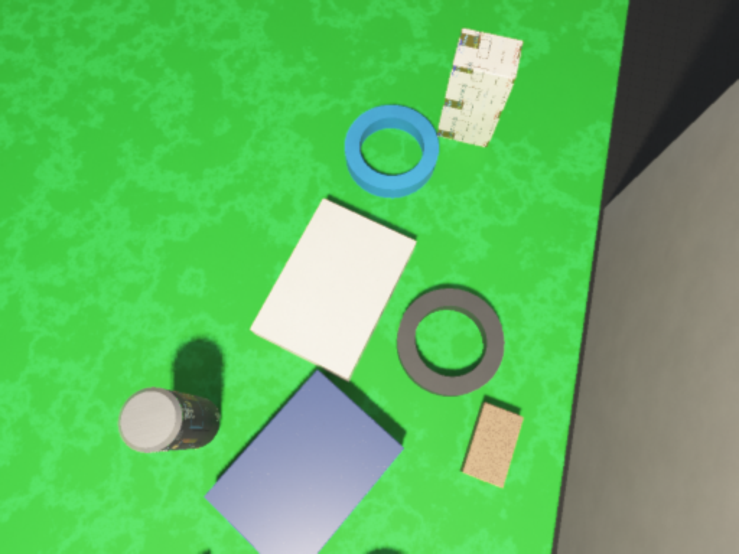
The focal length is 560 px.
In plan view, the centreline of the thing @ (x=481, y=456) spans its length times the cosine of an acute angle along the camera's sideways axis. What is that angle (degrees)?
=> 69°
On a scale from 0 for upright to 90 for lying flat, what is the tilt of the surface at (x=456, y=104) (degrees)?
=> 0°
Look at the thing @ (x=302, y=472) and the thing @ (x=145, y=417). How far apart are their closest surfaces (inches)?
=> 1.5 in
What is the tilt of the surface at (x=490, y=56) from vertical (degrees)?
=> 90°
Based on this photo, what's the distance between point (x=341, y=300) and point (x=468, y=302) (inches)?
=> 5.4 in
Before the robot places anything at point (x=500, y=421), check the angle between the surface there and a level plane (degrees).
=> 0°
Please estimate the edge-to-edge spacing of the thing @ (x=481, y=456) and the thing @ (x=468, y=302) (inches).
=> 0.6 in
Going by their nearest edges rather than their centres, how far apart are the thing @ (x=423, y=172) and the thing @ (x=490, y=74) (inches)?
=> 0.3 in
